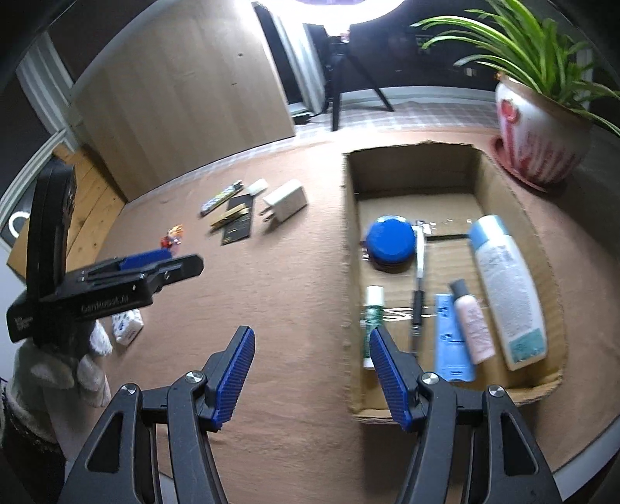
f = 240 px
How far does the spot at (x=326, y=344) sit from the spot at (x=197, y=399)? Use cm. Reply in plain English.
A straight line from the spot at (x=197, y=399) to the spot at (x=326, y=344) would be 15.7 cm long.
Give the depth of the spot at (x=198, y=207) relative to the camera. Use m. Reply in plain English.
From the viewpoint of this photo, the spot at (x=198, y=207) is 0.391 m away.
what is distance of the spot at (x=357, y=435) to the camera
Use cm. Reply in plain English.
The depth of the spot at (x=357, y=435) is 16.2 cm.
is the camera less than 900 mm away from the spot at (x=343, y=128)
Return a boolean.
true
